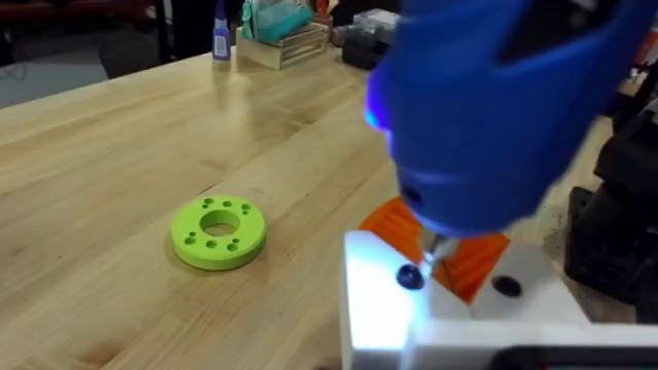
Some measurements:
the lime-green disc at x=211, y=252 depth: 33.4 cm.
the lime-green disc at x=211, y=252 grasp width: 8.5 cm.
